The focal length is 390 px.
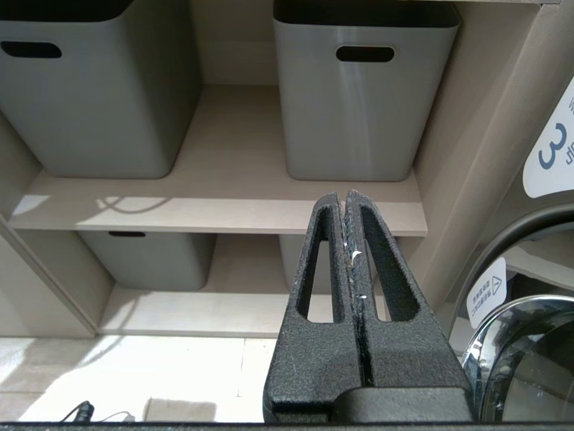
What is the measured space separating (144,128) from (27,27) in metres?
0.19

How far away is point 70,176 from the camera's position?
2.437ft

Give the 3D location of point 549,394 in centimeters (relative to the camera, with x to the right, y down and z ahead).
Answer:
(27.6, 18.8, 38.7)

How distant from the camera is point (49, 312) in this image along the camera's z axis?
2.914 ft

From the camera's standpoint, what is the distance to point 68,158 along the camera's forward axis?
0.71m

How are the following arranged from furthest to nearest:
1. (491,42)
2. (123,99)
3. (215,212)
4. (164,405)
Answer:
1. (164,405)
2. (215,212)
3. (123,99)
4. (491,42)

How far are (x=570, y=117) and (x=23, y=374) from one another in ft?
3.83

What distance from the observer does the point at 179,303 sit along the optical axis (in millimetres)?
1030

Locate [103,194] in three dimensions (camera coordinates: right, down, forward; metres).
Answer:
(-0.327, -0.038, 0.725)

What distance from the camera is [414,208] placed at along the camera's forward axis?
681 mm

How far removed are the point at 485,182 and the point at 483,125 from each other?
0.08 metres

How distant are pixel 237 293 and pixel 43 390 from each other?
19.29 inches

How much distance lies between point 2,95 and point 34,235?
26.1cm

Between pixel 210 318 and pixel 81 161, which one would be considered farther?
pixel 210 318

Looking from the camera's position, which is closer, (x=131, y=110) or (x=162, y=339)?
(x=131, y=110)

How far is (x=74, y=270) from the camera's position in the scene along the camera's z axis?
0.88 metres

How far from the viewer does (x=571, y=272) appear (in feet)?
0.99

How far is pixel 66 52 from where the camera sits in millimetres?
544

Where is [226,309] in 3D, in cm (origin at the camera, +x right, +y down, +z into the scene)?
(-14.9, 24.0, 101.5)

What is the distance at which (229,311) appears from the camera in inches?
39.77

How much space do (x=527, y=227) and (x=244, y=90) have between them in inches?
29.13

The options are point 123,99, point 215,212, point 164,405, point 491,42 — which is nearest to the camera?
point 491,42
